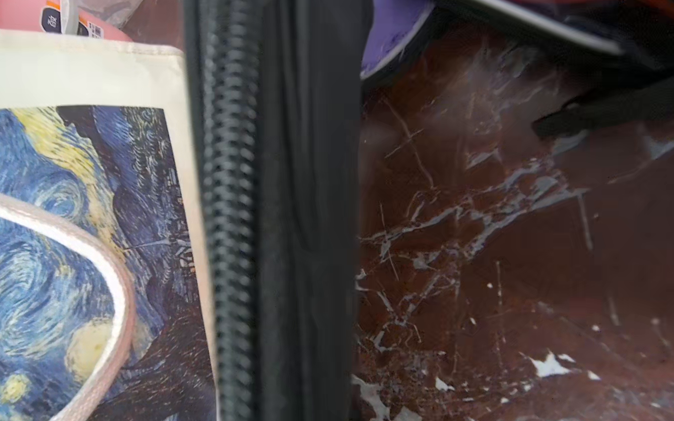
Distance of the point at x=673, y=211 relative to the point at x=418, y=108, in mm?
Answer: 117 millimetres
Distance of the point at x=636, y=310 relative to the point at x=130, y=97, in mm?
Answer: 307 millimetres
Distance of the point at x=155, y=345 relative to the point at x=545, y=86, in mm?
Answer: 242 millimetres
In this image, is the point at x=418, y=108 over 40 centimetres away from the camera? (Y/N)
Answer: N
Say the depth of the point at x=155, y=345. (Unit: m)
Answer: 0.191 metres
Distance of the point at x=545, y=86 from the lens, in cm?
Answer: 16.9 centimetres
